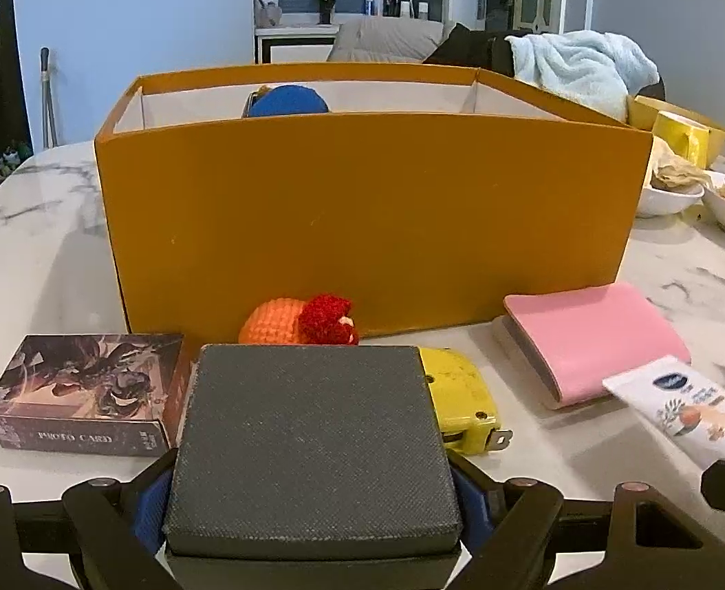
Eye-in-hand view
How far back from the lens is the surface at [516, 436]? About 20.0 cm.
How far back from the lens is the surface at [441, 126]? About 20.6 cm.
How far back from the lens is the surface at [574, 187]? About 24.1 cm.
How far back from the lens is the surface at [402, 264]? About 23.4 cm.
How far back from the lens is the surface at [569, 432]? About 20.2 cm.
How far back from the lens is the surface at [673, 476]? About 18.0 cm.
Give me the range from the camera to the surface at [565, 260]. About 26.2 cm.
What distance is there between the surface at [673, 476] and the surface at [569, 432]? About 5.3 cm.
